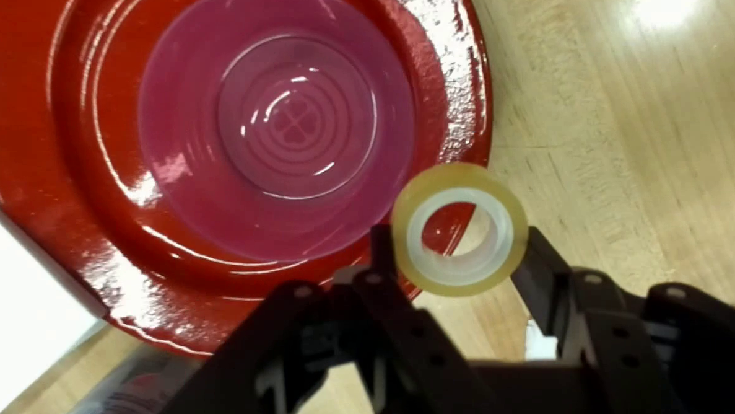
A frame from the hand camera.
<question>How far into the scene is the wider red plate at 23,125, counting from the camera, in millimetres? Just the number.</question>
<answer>238</answer>
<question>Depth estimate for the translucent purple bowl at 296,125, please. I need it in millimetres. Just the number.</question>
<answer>236</answer>
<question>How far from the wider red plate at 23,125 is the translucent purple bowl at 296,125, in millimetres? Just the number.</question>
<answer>141</answer>
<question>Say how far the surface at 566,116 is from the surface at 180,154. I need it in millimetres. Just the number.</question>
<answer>205</answer>
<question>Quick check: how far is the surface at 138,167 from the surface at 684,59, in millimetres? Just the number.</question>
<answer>287</answer>
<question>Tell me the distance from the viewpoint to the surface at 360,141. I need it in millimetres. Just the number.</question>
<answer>234</answer>
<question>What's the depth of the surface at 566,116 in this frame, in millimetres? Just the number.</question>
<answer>230</answer>
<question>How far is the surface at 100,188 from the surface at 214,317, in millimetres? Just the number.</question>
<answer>96</answer>
